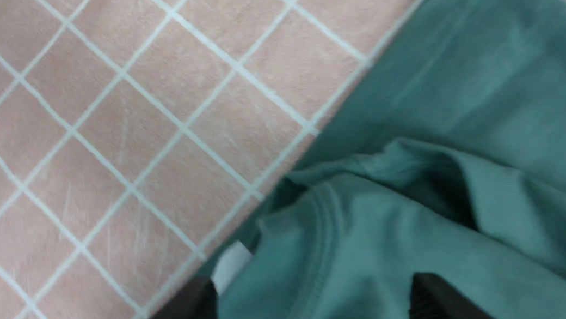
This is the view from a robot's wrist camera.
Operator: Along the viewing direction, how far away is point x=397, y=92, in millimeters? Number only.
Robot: 219
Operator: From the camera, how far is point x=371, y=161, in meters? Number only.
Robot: 0.195
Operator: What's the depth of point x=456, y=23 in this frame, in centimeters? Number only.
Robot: 21.5
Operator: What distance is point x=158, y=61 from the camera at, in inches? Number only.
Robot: 10.1
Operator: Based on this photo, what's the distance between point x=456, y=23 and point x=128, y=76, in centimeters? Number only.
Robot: 16.1
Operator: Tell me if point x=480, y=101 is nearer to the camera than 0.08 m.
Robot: No
